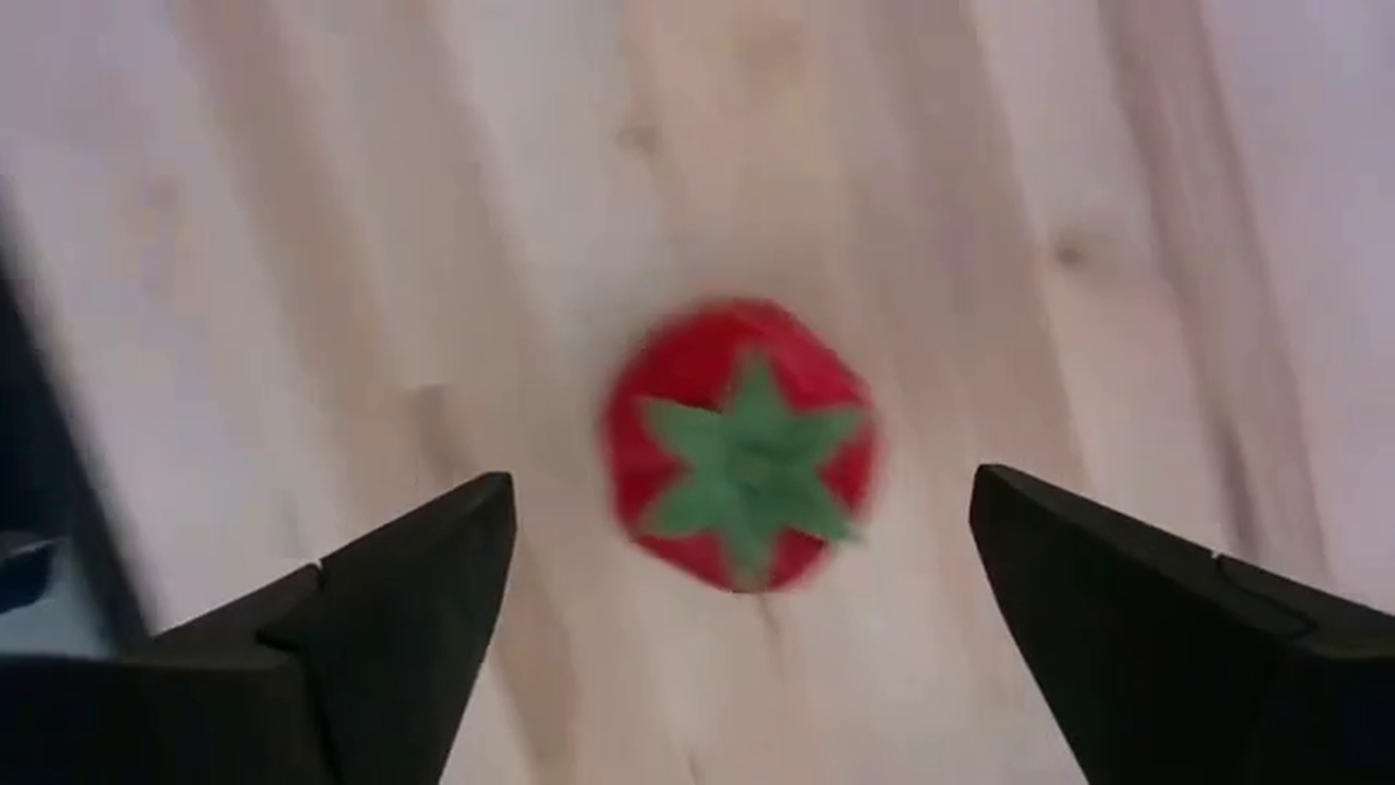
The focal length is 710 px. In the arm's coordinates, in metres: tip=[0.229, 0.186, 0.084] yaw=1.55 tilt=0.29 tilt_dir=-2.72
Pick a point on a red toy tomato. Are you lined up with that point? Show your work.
Red toy tomato: at (742, 445)
Going straight down, the gripper lands at: (768, 467)
Gap right in the picture ≈ -0.005 m
Gap up in the picture ≈ 0.004 m
Picture right, in the arm's axes = (cos(yaw), sin(yaw)) = (cos(1.55), sin(1.55)) = (0.021, 1.000)
Picture up, in the arm's axes = (-sin(yaw), cos(yaw)) = (-1.000, 0.021)
Move = gap right × picture right + gap up × picture up = -0.005 × (0.021, 1.000) + 0.004 × (-1.000, 0.021) = (-0.004, -0.005) m
Target = tip + move = (0.229, 0.186) + (-0.004, -0.005) = (0.225, 0.181) m
Distance to move = √((-0.004)² + (-0.005)²) = 0.006 m
Lined up (within 0.02 m)? 0.006 < 0.02, so yes
